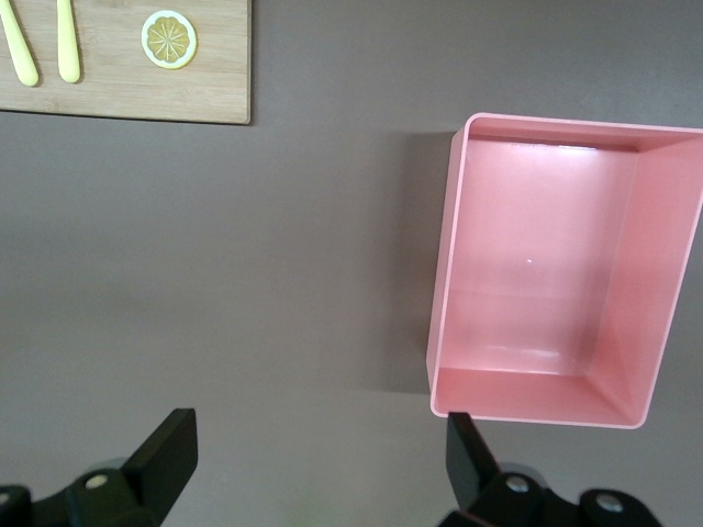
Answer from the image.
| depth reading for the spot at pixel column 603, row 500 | 10 cm |
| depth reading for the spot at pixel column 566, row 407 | 49 cm |
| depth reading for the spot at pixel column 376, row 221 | 52 cm |
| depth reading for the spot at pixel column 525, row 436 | 59 cm |
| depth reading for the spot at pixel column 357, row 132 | 50 cm |
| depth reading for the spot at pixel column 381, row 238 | 53 cm |
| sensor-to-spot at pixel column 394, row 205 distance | 52 cm |
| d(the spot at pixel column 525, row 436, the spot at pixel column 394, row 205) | 37 cm |
